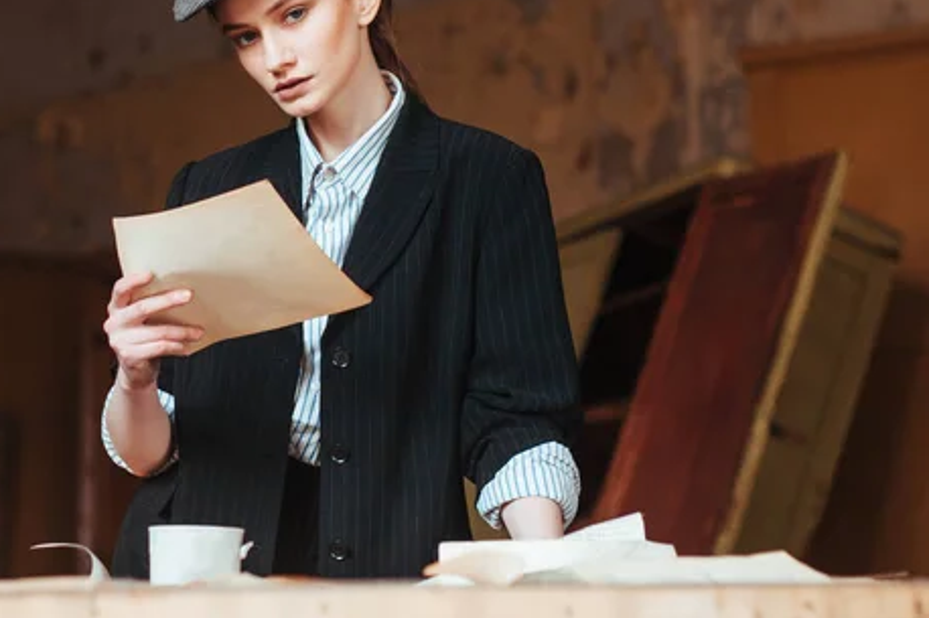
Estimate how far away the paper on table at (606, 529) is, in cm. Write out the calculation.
Edge pixels: (564, 537), (645, 533)
Actual span ~ 8.1 cm
Apparent span = sqrt((645 - 564)**2 + (537 - 533)**2) = 81 px
Focal length ~ 2770 px
Distance from the camera = focal length * actual span / apparent span = 2770 * 8.1 / 81 = 277.0 cm
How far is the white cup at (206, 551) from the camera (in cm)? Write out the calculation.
Edge pixels: (147, 548), (252, 548)
Actual span ~ 10.3 cm
Apparent span = 252 - 147 = 105 px
Distance from the camera = focal length * actual span / apparent span = 2770 * 10.3 / 105 = 271.7 cm
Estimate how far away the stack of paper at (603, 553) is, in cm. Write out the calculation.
Edge pixels: (426, 574), (823, 574)
Actual span ~ 37.0 cm
Apparent span = 823 - 426 = 397 px
Distance from the camera = focal length * actual span / apparent span = 2770 * 37.0 / 397 = 258.2 cm
